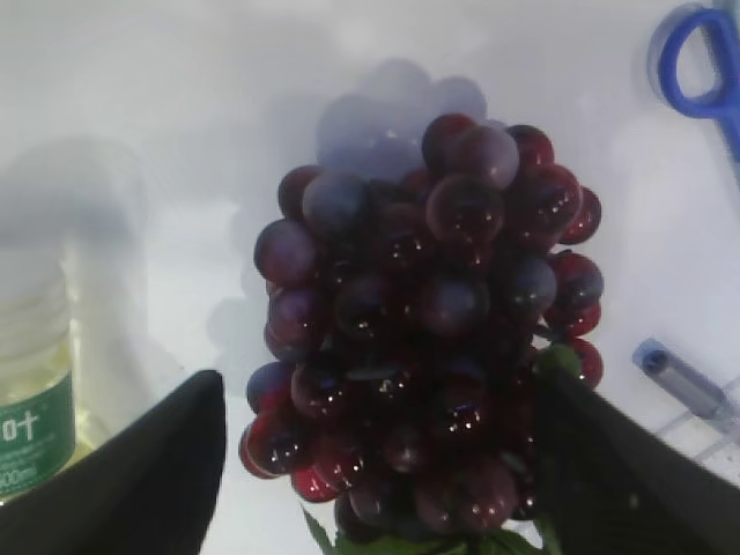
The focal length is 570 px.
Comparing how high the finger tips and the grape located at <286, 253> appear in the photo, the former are lower.
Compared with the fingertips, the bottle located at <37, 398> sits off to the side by 9 centimetres to the left.
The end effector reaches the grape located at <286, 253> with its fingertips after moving 2 centimetres to the left, 2 centimetres up and 4 centimetres forward.
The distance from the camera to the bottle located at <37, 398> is 15 centimetres.
